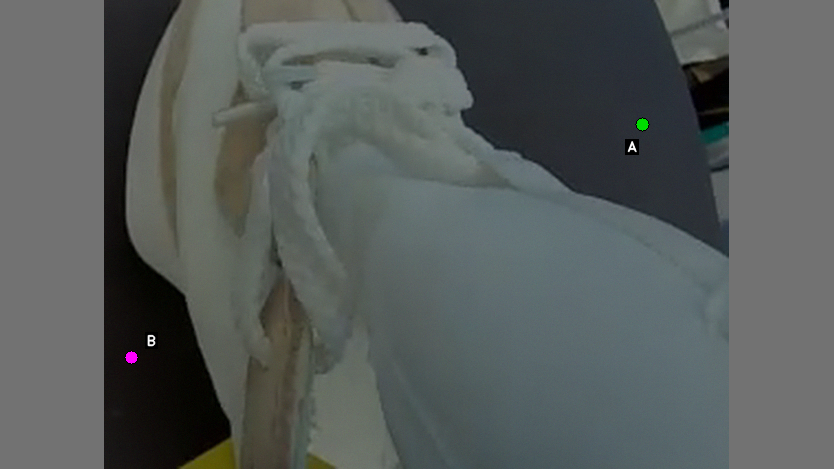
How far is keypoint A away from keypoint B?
351 millimeters.
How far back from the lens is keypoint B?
139 millimeters.
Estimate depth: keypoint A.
316 millimeters.
